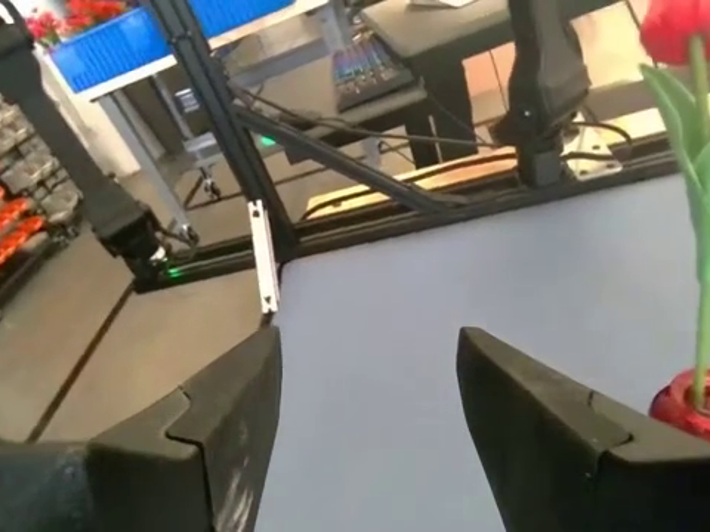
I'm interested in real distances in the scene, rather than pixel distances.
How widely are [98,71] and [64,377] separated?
142.8cm

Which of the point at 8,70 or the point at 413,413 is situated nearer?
the point at 413,413

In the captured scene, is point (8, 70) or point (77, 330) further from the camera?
point (77, 330)

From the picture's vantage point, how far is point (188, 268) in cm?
76.1

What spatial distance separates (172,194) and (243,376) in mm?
2889

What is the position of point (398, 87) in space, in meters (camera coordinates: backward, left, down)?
(-0.944, -0.083, -0.347)

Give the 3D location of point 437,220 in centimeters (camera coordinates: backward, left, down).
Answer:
(-64.7, -10.8, -6.0)

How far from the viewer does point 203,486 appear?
0.190 feet

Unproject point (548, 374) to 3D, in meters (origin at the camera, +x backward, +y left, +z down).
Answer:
(-0.082, -0.032, 0.018)

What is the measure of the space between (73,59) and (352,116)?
179.6 cm

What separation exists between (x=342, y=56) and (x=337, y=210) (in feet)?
2.044

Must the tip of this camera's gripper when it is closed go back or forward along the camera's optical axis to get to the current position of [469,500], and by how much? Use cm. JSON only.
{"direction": "forward", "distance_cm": 24.5}

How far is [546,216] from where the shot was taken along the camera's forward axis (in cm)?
59.8

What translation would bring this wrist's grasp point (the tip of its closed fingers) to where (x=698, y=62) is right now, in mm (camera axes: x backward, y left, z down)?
(-79, -125, -96)

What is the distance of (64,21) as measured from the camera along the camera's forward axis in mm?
2060

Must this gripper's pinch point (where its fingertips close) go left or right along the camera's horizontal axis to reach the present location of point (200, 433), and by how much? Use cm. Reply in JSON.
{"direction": "left", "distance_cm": 2.4}

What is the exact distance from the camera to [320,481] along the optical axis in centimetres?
40.4

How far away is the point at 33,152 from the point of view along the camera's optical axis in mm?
3619

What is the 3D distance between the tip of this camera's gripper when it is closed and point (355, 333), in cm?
43.5

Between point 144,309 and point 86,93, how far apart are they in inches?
42.62

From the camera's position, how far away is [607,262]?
1.653 ft

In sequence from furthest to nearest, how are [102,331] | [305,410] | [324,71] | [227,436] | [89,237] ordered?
[89,237], [102,331], [324,71], [305,410], [227,436]

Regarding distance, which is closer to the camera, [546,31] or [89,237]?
[546,31]

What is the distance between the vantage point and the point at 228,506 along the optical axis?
0.223ft

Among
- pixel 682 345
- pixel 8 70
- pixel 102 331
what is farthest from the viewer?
pixel 102 331

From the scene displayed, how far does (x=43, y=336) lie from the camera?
2588 millimetres

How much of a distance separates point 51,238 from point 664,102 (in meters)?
4.168
